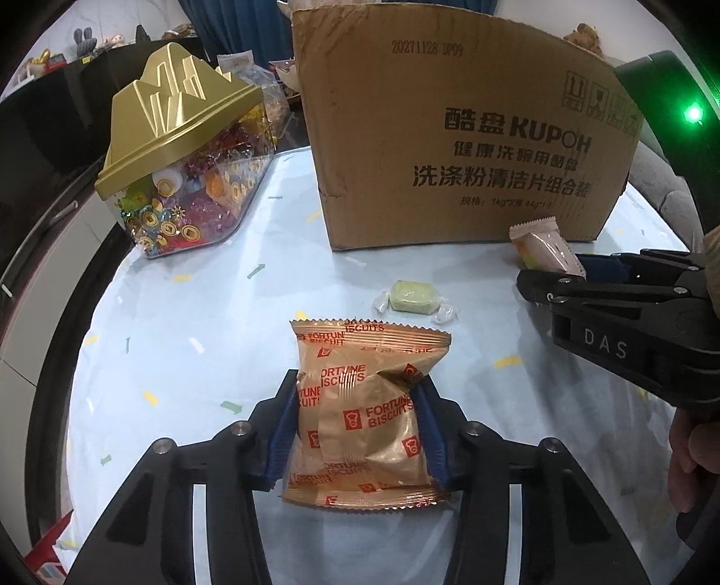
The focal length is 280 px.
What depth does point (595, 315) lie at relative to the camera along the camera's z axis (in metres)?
0.073

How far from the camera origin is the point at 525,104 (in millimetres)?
94

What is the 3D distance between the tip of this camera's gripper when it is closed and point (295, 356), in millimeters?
34

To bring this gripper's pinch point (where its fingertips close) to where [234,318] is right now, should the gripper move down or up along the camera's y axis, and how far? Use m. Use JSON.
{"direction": "up", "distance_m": 0.027}

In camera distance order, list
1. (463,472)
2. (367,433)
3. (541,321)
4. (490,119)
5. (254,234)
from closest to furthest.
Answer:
(463,472)
(367,433)
(490,119)
(541,321)
(254,234)

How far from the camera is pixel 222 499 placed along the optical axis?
0.048 metres

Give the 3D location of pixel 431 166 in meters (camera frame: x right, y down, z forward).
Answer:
(0.040, -0.074, 0.131)

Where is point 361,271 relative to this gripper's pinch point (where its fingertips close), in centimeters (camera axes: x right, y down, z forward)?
(0.3, -5.6, 4.1)

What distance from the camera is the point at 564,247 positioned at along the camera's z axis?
0.133 metres

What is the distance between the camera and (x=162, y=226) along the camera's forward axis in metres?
0.183

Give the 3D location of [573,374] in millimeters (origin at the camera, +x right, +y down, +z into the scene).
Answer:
(121, 38, 115)

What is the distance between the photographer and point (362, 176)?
135 millimetres

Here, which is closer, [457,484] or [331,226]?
[457,484]

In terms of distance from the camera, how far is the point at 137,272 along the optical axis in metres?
0.200

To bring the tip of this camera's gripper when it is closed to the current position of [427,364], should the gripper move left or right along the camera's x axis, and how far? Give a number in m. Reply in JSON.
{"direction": "right", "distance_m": 0.026}

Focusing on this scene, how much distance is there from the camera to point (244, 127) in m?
0.216

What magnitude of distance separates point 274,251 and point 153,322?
0.351ft

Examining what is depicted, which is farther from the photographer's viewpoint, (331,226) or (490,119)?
(331,226)

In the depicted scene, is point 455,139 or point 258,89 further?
point 258,89

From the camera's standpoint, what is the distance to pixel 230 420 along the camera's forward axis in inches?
4.74

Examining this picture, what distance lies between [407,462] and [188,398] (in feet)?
0.394

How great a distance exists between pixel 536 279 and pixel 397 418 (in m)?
0.098

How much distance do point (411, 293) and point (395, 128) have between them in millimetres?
88

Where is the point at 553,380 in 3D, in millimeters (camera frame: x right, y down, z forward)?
(104, 40, 116)

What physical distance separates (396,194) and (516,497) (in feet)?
0.549

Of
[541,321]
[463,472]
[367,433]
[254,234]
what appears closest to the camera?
[463,472]

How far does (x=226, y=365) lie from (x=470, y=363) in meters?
0.130
